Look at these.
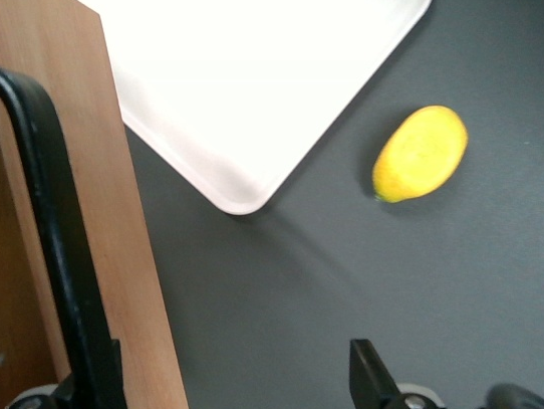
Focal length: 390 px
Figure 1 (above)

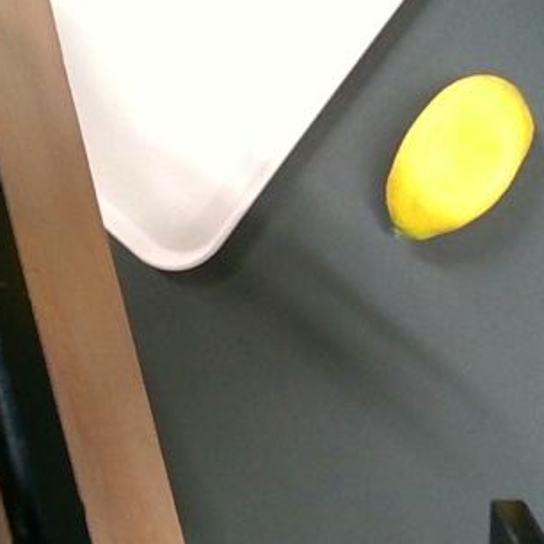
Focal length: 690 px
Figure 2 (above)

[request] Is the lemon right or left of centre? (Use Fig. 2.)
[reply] right
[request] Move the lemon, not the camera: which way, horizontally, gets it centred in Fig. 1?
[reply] left
